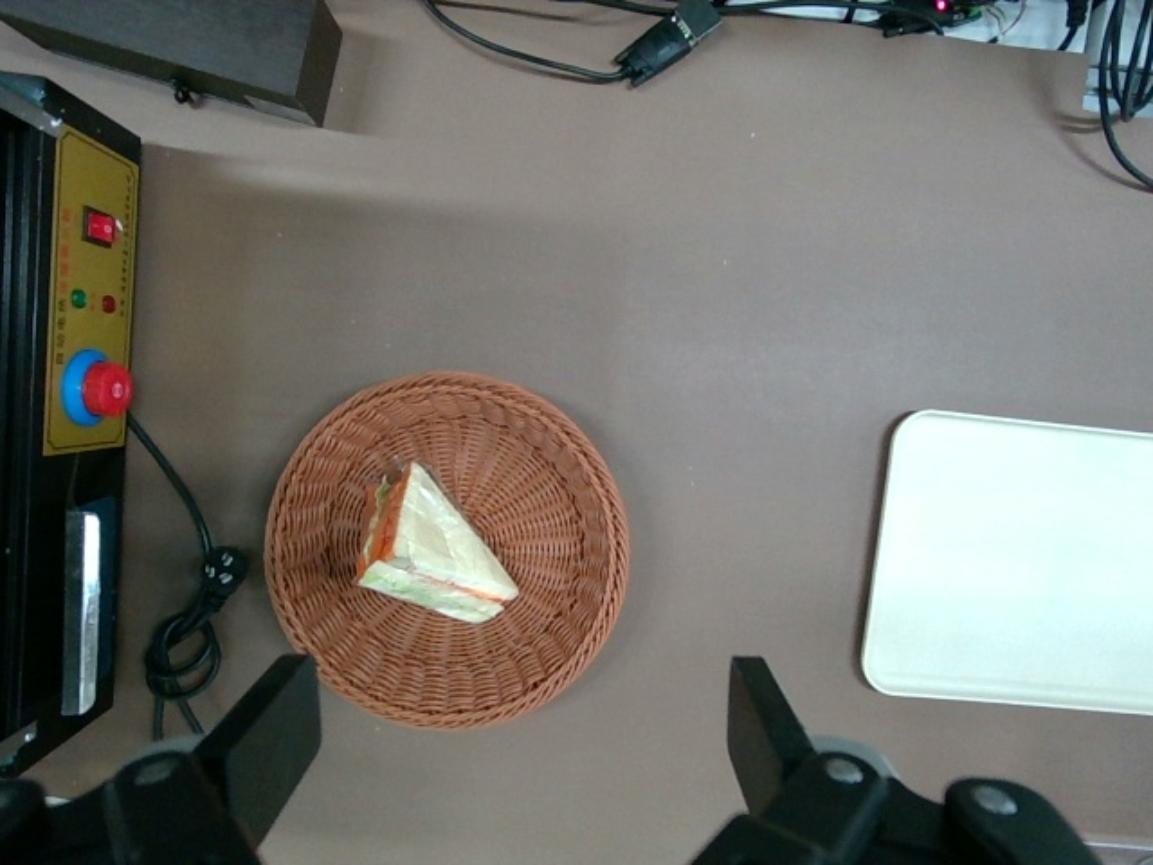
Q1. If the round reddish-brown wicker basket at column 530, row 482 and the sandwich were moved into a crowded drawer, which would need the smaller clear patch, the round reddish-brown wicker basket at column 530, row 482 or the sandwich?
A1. the sandwich

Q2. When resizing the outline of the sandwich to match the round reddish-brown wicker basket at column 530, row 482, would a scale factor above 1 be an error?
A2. no

